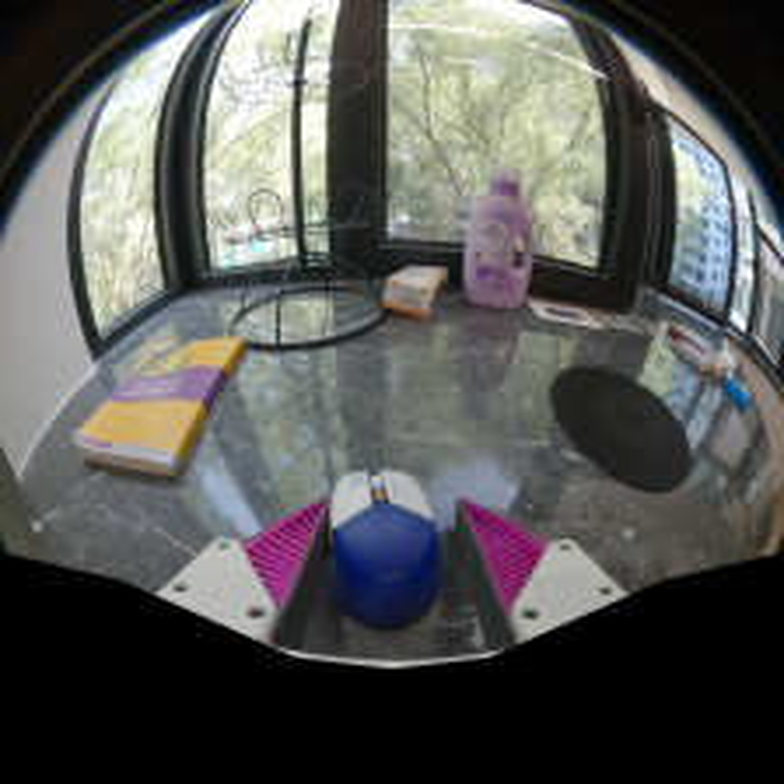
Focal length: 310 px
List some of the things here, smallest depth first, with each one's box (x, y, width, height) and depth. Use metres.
yellow book: [74, 340, 171, 136], 0.235 m
black round mat: [550, 368, 140, 126], 0.267 m
purple detergent bottle: [462, 164, 70, 144], 0.433 m
white and orange box: [385, 266, 63, 52], 0.448 m
white card: [528, 298, 74, 31], 0.524 m

